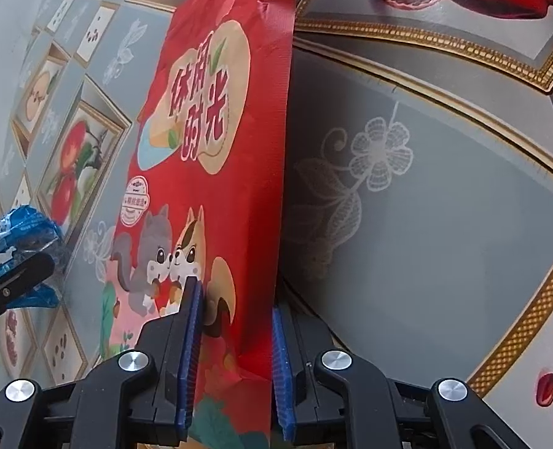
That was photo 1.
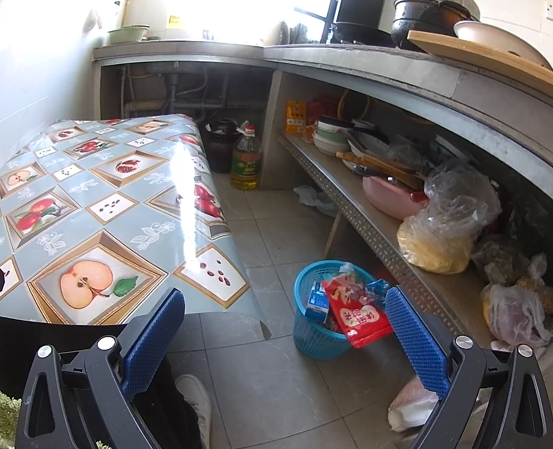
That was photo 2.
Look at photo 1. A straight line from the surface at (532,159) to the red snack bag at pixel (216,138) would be 0.092 m long.
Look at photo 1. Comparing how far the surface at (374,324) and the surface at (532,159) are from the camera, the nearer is the surface at (532,159).
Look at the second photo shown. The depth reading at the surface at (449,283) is 0.454 m.
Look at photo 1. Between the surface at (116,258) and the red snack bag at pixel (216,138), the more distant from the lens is the surface at (116,258).
